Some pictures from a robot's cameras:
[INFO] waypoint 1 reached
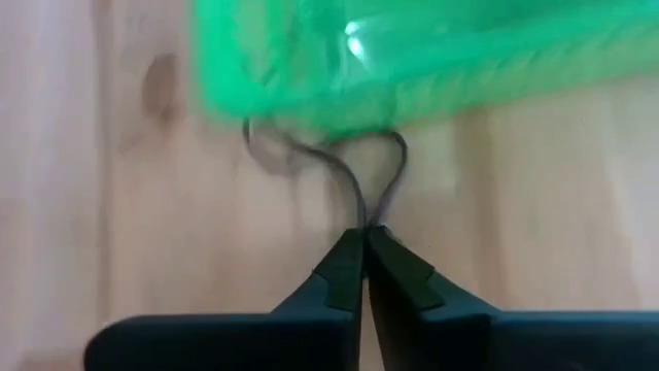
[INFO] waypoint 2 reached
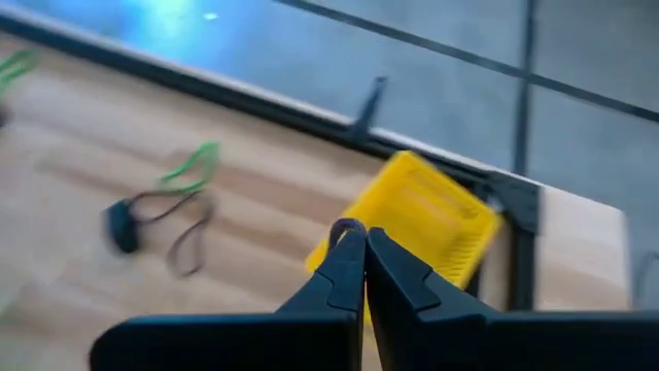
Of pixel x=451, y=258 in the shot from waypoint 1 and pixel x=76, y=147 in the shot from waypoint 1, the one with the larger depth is pixel x=76, y=147 in the shot from waypoint 1.
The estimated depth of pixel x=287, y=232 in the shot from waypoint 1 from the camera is 0.118 m.
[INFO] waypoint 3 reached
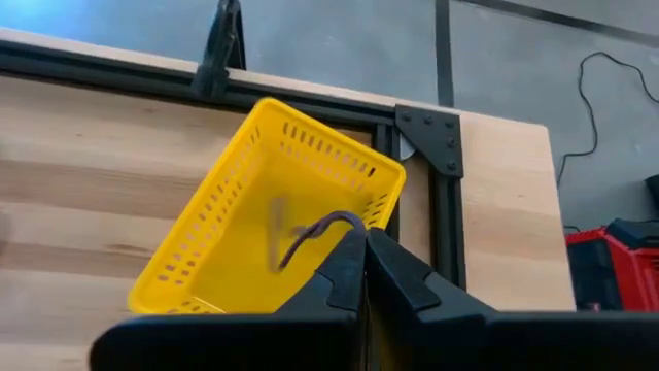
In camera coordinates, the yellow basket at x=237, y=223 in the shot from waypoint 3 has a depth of 0.253 m.
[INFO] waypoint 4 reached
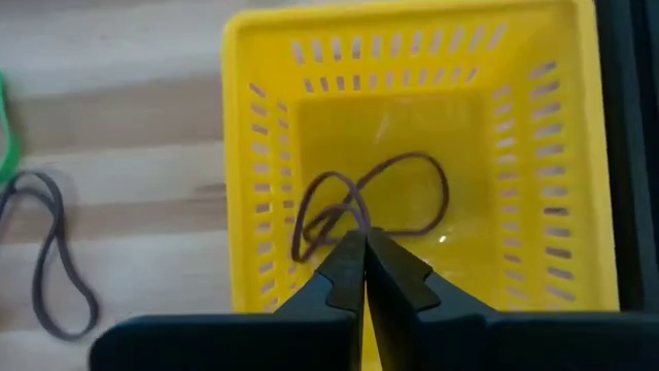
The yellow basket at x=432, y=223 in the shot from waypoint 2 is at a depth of 0.354 m.
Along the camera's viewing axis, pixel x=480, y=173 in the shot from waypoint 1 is 0.108 m out.
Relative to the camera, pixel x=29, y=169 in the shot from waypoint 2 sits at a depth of 0.337 m.
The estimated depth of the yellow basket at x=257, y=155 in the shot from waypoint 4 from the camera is 0.118 m.
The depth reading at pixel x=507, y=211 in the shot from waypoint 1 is 0.105 m.
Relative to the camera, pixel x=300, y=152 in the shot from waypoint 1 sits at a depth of 0.121 m.
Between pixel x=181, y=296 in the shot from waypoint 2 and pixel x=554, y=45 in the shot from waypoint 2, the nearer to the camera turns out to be pixel x=181, y=296 in the shot from waypoint 2.
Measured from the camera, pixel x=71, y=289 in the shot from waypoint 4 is 0.166 m away.
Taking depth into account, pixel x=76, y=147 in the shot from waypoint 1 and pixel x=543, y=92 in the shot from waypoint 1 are 0.182 m apart.
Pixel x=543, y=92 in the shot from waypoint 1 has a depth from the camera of 0.107 m.
